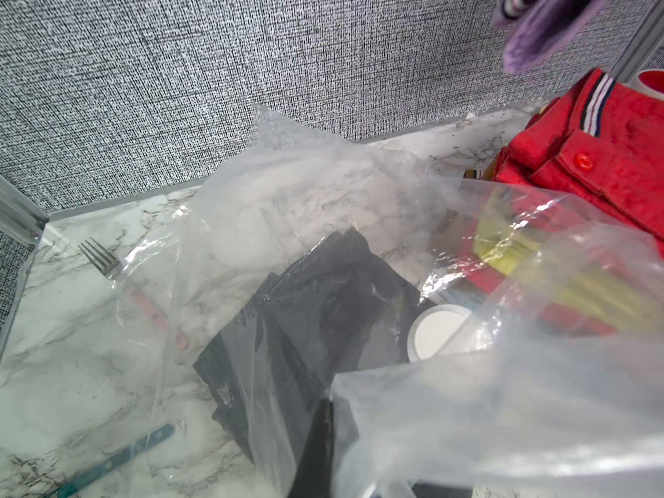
Is the fork at pixel (x=101, y=258) nearer the camera than the spot at pixel (x=106, y=476) is? Answer yes or no.
No

Distance of the teal-handled utensil at pixel (x=123, y=456) from camera < 5 in? Answer yes or no.
No

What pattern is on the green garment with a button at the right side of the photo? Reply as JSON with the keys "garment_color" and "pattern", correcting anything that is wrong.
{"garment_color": "red, not green", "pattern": "dark and white stripes on a band"}

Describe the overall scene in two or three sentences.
A clear plastic bag is spread over much of a white marble-patterned surface, with a dark folded item and a round white object seen through or beside it. Utensils lie on the left, and a red garment is bunched up on the right. A grey textured partition stands behind everything.

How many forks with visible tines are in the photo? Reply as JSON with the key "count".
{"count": 1}

